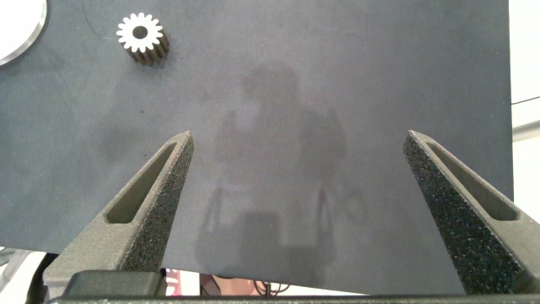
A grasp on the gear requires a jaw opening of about 0.040 m.
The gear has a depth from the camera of 0.260 m.
